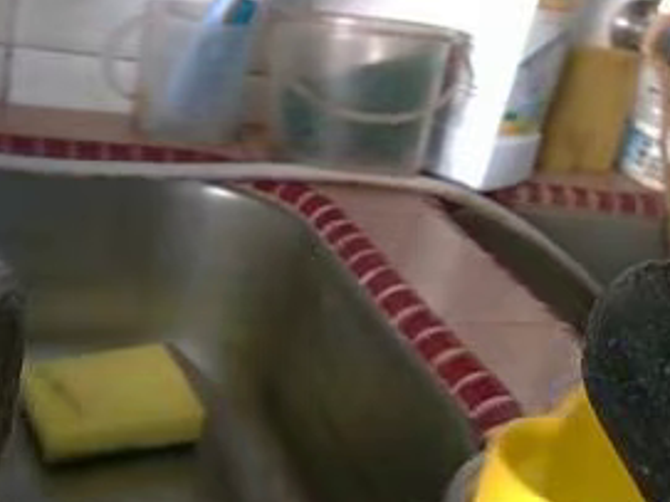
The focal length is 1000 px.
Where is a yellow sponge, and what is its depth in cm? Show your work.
Location: (124, 399)
Endpoints: (28, 415), (192, 390)
Apparent size = sqrt((192 - 28)^2 + (415 - 390)^2) = 166 px
Physical size ≈ 9.6 cm
Depth = focal length * physical size / apparent size = 1000 * 9.6 / 166 = 57.8 cm
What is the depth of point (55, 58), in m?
0.631
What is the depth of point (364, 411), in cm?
47.1
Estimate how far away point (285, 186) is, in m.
0.587
